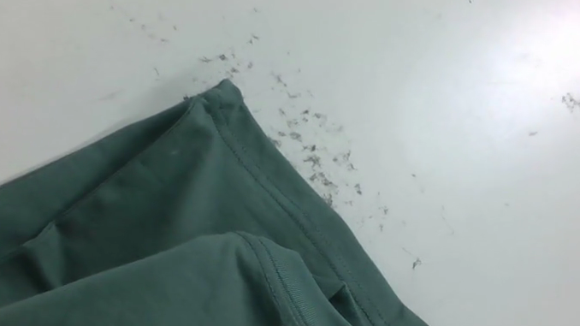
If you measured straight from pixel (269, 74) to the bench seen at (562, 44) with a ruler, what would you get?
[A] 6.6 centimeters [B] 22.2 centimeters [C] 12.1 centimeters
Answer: B
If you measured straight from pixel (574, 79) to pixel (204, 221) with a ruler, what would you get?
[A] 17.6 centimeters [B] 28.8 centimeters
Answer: B
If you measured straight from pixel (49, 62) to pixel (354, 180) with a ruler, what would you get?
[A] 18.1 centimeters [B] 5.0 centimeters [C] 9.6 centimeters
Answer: A
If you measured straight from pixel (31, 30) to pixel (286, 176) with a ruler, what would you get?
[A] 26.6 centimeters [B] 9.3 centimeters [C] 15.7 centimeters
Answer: C
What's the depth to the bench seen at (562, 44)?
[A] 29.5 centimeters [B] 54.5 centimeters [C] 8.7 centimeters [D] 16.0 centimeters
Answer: B
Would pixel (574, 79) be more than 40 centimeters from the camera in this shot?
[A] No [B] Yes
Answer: B
